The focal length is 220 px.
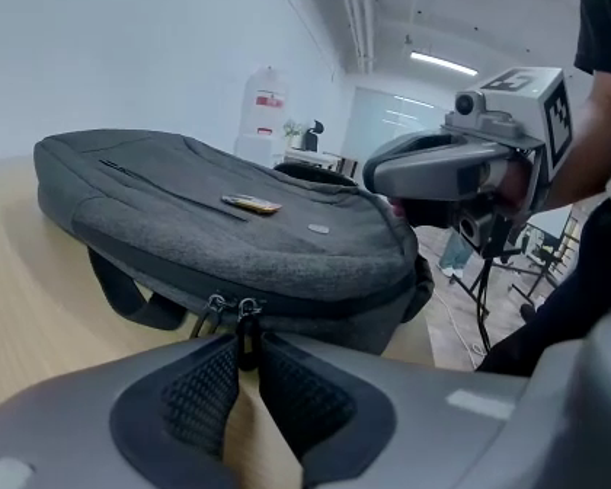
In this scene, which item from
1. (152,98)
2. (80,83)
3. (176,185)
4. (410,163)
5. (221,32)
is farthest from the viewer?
(221,32)

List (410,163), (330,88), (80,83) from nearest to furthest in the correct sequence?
(410,163) → (80,83) → (330,88)

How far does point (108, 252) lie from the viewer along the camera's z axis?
0.355 ft

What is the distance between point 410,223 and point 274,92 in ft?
4.641

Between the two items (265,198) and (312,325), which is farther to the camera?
(265,198)

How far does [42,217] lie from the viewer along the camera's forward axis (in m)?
0.129

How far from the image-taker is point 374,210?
0.889 ft

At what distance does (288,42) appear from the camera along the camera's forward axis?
4.832 feet

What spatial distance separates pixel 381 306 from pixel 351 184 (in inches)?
27.29

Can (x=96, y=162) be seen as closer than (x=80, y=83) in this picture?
Yes

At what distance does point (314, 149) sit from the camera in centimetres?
292.2

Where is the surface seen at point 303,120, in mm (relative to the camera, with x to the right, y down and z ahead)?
(31, -1462, 2413)

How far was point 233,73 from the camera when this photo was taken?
3.432 ft

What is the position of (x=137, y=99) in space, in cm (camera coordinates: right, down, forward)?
(-62.3, -57.8, 58.7)

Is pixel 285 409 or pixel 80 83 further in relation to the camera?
pixel 80 83

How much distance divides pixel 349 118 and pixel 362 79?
81.9cm

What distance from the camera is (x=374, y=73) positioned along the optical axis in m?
3.641

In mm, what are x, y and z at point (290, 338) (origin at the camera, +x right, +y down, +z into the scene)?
(-5, 41, 93)

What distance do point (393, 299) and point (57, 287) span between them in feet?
0.742

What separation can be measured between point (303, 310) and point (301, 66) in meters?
2.523

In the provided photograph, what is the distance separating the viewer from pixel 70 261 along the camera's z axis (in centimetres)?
11.0

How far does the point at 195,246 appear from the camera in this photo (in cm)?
11.2

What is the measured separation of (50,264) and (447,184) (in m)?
0.291
